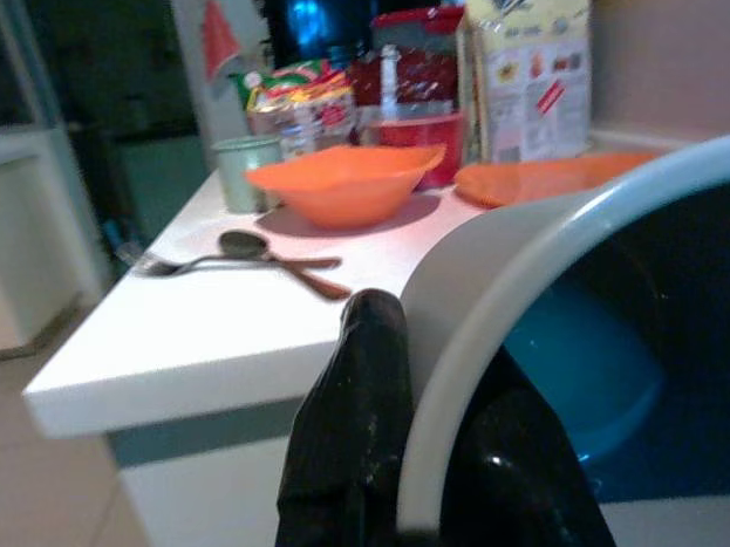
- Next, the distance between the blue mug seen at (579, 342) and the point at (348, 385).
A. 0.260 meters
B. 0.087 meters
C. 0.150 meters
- B. 0.087 meters
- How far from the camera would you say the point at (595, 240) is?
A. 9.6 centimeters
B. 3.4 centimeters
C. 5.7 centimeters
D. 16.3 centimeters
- C. 5.7 centimeters
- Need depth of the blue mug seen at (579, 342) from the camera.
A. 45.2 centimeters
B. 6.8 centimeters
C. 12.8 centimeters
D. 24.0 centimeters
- C. 12.8 centimeters
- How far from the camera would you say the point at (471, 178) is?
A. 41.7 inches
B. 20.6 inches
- B. 20.6 inches
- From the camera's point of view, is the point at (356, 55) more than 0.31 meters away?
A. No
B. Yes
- B. Yes
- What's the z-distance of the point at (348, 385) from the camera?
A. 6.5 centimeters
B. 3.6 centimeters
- A. 6.5 centimeters
